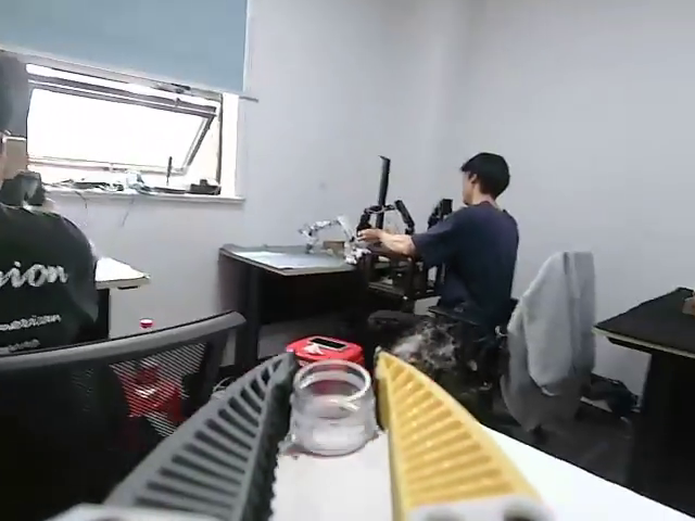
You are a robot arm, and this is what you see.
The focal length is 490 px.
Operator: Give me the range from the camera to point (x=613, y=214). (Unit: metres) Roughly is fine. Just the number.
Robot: 2.39
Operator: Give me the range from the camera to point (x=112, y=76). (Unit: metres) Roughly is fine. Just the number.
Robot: 2.05
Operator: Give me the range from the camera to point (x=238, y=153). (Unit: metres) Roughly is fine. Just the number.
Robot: 2.39
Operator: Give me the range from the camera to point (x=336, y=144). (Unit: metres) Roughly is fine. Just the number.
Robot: 2.79
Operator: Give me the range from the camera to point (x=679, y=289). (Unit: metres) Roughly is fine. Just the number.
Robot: 2.15
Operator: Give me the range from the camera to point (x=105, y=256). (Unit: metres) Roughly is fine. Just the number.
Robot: 2.01
